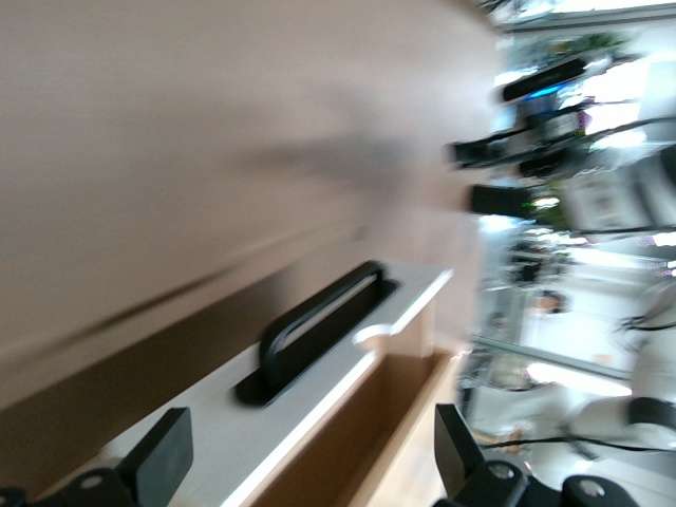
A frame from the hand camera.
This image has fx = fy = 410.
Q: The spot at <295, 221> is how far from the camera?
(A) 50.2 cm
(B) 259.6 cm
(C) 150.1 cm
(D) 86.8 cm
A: A
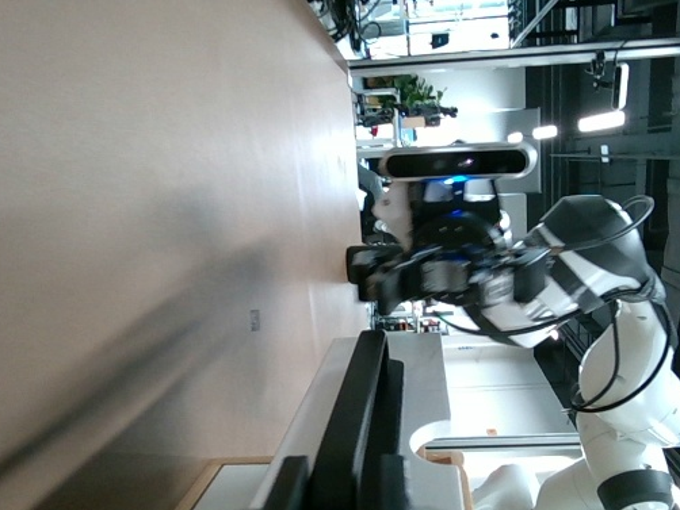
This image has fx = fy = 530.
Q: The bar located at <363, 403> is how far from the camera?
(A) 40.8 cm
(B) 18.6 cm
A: B
